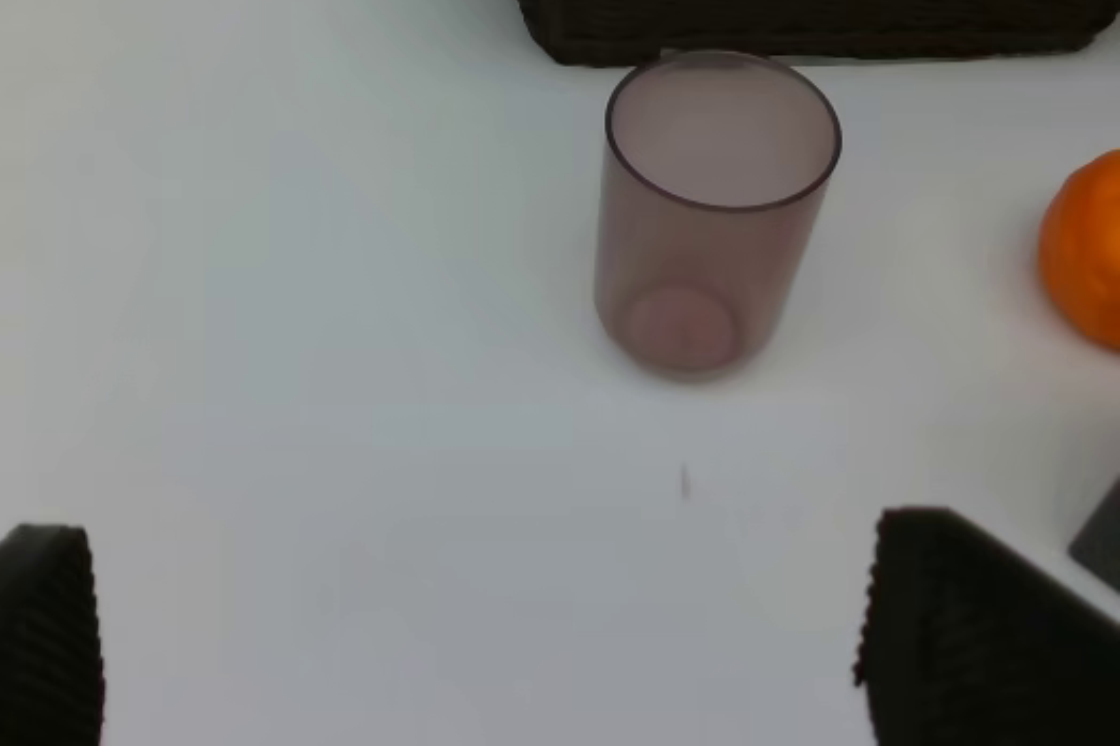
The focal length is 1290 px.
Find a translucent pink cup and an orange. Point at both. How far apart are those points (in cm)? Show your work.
Translucent pink cup: at (723, 137), depth: about 40.6 cm
Orange: at (1080, 234), depth: about 43.4 cm
Difference across the image: about 12.7 cm
Depth difference = 43.4 - 40.6 = 2.8 cm
Straight-line distance = sqrt(difference across the image^2 + depth difference^2) = sqrt(12.7^2 + 2.8^2) = 13.0 cm
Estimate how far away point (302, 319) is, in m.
0.455
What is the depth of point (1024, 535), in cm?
40.1
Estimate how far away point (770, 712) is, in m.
0.365
